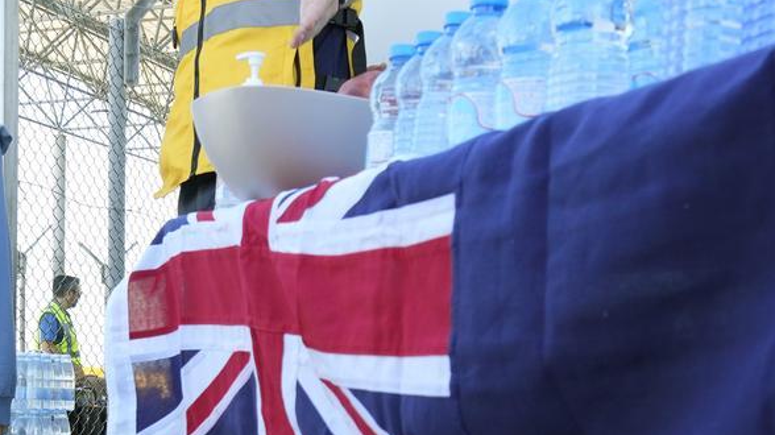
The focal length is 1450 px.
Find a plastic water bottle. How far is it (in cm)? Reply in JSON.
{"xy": [589, 32], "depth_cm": 174.0}
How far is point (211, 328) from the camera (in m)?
2.110
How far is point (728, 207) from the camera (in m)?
1.292
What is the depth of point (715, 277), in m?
1.312
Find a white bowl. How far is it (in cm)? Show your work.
Location: (281, 136)
Edge pixels: (199, 136), (368, 136)
Size in the image = 368 - 199 = 169 px
Physical size ~ 24.3 cm
Distance = focal length * physical size / size in the image = 1450 * 24.3 / 169 = 208.5 cm
